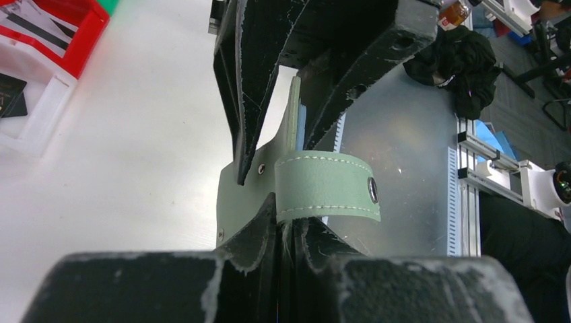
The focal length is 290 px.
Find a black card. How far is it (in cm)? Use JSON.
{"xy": [17, 107], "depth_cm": 38.6}
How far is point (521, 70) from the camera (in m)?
3.121
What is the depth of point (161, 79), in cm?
48.6
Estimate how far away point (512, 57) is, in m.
3.107
